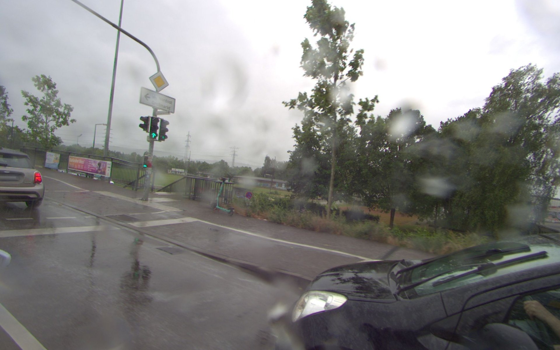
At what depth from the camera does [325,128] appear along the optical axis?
1092 centimetres

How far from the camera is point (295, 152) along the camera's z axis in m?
37.7

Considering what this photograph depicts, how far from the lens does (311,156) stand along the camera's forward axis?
1441 inches

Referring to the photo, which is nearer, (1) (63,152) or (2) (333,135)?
(2) (333,135)

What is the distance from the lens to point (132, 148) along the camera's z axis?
1100cm

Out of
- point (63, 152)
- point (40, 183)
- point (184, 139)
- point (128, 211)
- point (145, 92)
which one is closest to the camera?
point (40, 183)

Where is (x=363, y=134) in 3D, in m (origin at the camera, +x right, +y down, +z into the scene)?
(10.67, -6.00, 37.12)

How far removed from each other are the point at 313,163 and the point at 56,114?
2723 centimetres

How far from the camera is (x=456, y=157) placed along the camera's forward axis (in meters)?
31.7

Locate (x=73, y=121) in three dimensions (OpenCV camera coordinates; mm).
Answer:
(-16625, -4719, 22967)

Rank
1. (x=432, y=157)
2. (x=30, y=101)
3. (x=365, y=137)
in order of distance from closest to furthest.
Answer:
1. (x=30, y=101)
2. (x=432, y=157)
3. (x=365, y=137)

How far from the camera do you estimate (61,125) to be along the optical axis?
75.4ft

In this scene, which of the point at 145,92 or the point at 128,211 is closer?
the point at 128,211

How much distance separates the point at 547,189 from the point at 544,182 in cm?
73

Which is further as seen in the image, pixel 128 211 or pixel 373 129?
pixel 373 129

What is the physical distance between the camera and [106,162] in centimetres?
1556

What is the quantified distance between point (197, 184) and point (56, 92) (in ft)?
61.2

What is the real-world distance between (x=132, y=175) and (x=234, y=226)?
880cm

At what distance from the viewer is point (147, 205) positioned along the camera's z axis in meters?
10.3

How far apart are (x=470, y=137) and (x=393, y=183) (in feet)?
32.9

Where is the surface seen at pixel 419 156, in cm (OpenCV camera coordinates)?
(1452, -270, 3022)

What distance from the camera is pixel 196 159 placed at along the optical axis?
12111mm

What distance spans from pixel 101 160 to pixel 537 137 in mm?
33988
